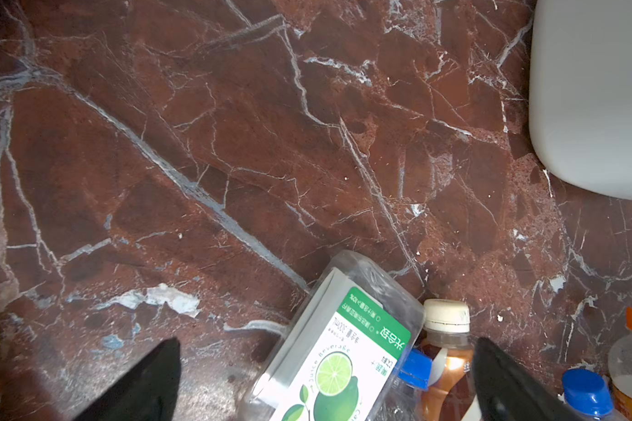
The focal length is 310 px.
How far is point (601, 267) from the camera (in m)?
0.32
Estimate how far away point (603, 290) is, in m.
0.32
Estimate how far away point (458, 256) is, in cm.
26.0
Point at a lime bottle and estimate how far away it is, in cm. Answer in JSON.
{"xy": [334, 375], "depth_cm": 17.8}
